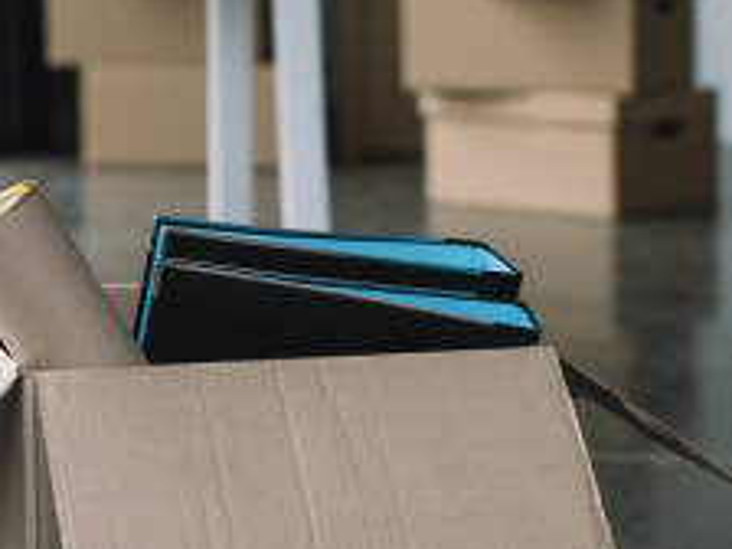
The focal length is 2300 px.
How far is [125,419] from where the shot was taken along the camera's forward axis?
138 centimetres

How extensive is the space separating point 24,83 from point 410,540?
200 inches

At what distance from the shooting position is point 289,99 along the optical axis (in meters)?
2.72

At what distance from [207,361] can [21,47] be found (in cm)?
493

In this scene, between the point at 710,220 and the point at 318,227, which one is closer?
the point at 318,227

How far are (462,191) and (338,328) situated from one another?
12.4ft

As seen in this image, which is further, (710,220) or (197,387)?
(710,220)

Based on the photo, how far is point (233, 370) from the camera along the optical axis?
1.41 meters

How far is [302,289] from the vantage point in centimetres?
149

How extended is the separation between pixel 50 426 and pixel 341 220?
352cm

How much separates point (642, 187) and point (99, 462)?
3747mm

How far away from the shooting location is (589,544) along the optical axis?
4.65ft

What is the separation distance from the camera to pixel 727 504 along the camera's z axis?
2.51 metres

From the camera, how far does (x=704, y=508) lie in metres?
2.49

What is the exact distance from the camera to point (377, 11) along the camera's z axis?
6113mm

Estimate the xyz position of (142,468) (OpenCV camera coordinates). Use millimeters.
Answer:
(-133, 115, 1360)

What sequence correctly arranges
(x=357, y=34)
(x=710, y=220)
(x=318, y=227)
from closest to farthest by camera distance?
(x=318, y=227)
(x=710, y=220)
(x=357, y=34)

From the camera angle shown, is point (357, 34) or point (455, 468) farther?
point (357, 34)

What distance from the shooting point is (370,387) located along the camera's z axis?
143 centimetres

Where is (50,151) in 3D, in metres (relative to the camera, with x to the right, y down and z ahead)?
(-0.88, -0.34, 6.35)

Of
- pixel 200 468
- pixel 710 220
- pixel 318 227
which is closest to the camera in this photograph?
pixel 200 468

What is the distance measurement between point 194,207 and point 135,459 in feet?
11.8

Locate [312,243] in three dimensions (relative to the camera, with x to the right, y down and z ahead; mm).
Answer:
(-37, -21, 1574)
